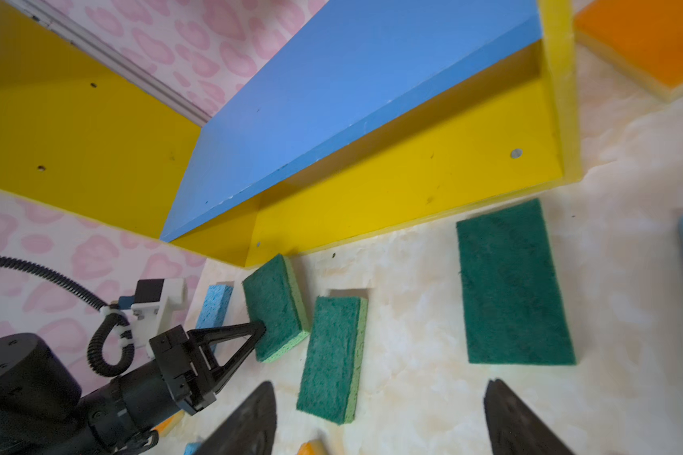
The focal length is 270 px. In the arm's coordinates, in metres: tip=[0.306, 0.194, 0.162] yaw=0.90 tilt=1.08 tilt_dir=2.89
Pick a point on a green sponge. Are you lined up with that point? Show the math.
Green sponge: pixel (514, 307)
Where the gripper would land if lowered vertically: (501, 392)
Error right in the image ≈ 0.025 m
Error up in the image ≈ 0.053 m
Image right, in the arm's axes = (cos(yaw), sin(yaw)) = (cos(0.90), sin(0.90)) = (0.622, 0.783)
Image up, in the arm's axes = (-sin(yaw), cos(yaw)) = (-0.783, 0.622)
Move = error right · image right + error up · image up = 0.025 · (0.622, 0.783) + 0.053 · (-0.783, 0.622) = (-0.026, 0.053) m
Goal = tip + move = (0.306, 0.194) + (-0.026, 0.053) = (0.280, 0.247) m
Distance to move = √((-0.026)² + 0.053²) = 0.059 m
Lined up (within 0.02 m)? 0.059 ≥ 0.02, so no
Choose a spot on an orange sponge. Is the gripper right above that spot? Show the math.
Orange sponge: pixel (671, 42)
Where the gripper would land if lowered vertically: (501, 392)
Error right in the image ≈ 0.167 m
Error up in the image ≈ 0.211 m
Image right, in the arm's axes = (cos(yaw), sin(yaw)) = (cos(0.90), sin(0.90)) = (0.622, 0.783)
Image up, in the arm's axes = (-sin(yaw), cos(yaw)) = (-0.783, 0.622)
Move = error right · image right + error up · image up = 0.167 · (0.622, 0.783) + 0.211 · (-0.783, 0.622) = (-0.061, 0.262) m
Goal = tip + move = (0.306, 0.194) + (-0.061, 0.262) = (0.245, 0.456) m
Distance to move = √((-0.061)² + 0.262²) = 0.269 m
Lined up (within 0.02 m)? 0.269 ≥ 0.02, so no
